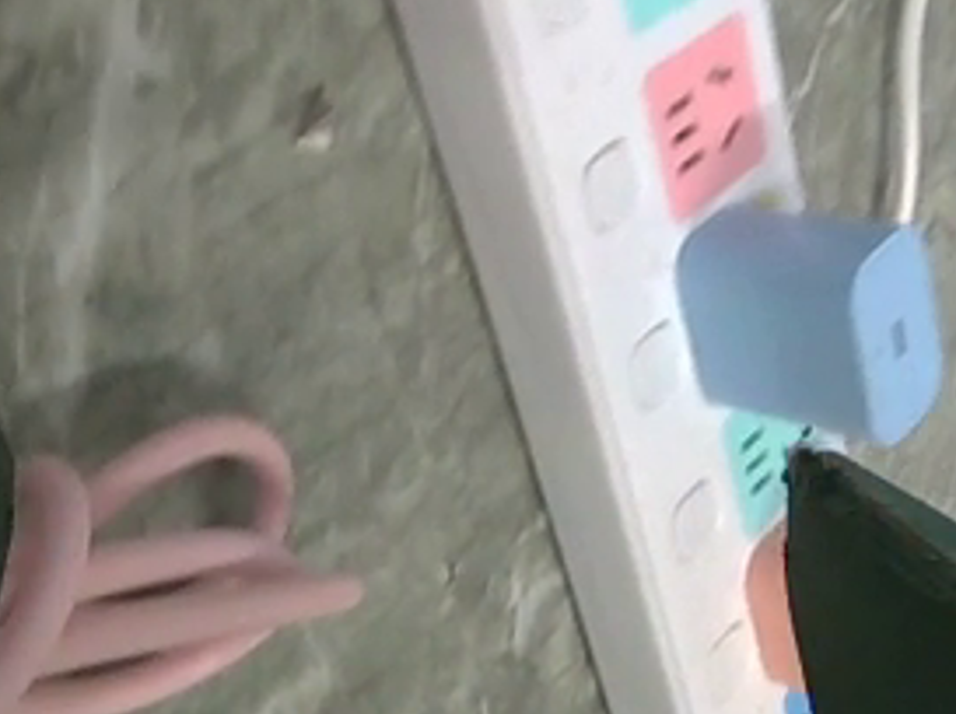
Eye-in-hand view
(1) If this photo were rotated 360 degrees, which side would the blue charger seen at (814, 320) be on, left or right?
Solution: Right.
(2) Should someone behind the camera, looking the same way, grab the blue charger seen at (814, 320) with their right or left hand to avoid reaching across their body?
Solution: Right.
